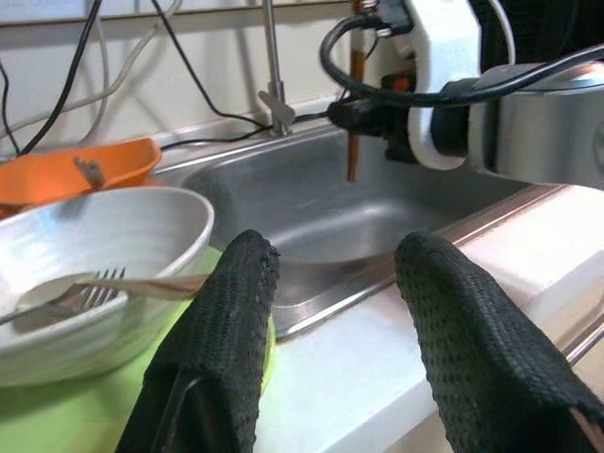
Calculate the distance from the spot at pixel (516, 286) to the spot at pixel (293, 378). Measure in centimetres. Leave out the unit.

16.8

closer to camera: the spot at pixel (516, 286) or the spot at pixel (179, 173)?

spot at pixel (516, 286)

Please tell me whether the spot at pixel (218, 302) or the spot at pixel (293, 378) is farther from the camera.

spot at pixel (293, 378)

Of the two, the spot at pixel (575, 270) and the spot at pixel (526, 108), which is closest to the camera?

spot at pixel (526, 108)

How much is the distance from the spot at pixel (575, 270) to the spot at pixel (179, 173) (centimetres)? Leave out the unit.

47.6

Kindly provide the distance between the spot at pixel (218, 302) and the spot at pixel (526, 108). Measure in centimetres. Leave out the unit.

18.0

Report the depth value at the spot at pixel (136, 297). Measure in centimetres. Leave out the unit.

15.7

